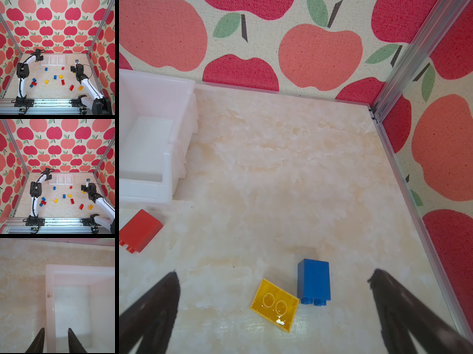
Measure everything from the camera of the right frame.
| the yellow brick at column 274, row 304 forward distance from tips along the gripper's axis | 3 inches |
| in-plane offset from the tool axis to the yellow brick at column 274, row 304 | Right by 0 inches, down by 6 inches |
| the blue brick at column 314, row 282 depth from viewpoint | 9 inches |
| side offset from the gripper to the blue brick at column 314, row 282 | Right by 2 inches |
